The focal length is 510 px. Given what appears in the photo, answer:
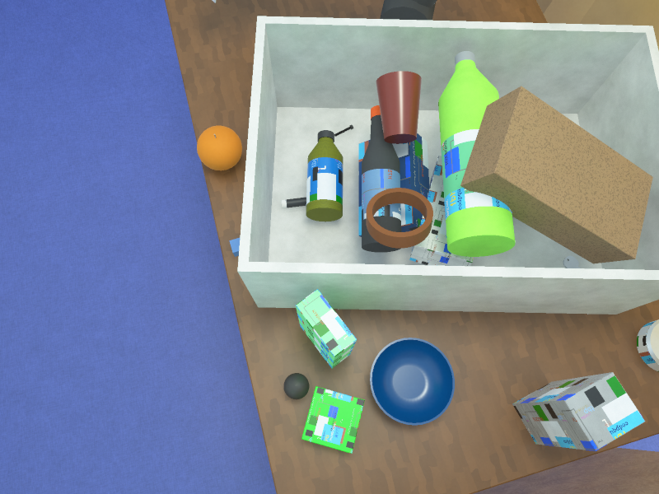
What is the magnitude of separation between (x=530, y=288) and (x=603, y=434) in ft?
0.646

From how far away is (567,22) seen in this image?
121.2cm

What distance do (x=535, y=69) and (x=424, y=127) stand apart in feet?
0.690

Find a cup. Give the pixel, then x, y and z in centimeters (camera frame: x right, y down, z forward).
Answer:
[399, 105], at (10.4, -20.8, 75.2)

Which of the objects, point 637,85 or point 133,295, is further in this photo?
point 133,295

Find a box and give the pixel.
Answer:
(579, 412)

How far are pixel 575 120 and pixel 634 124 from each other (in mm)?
185

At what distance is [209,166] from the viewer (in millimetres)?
894

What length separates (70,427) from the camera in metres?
1.384

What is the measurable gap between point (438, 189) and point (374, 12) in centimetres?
45.8

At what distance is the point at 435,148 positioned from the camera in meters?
0.948

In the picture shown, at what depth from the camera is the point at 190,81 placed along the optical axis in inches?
39.01

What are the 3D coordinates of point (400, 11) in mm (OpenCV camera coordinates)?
(119, -395, 855)

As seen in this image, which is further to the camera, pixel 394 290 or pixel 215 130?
pixel 215 130

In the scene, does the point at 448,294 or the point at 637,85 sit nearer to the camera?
the point at 448,294

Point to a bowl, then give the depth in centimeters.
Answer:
[412, 381], 81.3 centimeters

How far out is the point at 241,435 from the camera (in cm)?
138.5

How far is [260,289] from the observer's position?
2.399ft

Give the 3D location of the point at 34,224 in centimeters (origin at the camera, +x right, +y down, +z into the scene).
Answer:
(-90.7, -7.0, 156.8)

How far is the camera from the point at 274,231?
2.924 ft
